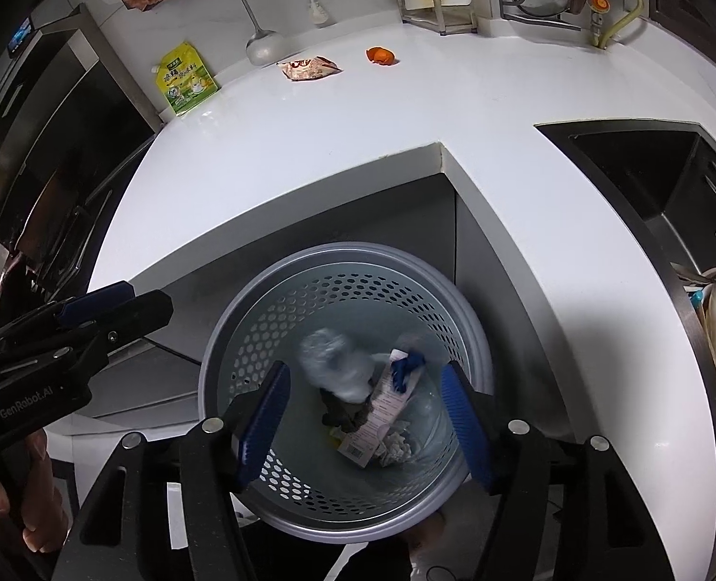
**Question:** Quick one: pixel (365, 134) nearer the lens than pixel (214, 124)?
**Answer:** Yes.

**Question:** How far from the camera would you say pixel (431, 88) is, in centimetres?
**Answer:** 26.7 cm.

**Question:** How much distance lies between pixel (147, 181) and pixel (176, 467), point to point, in centimetres?
**Answer:** 50.1 cm.

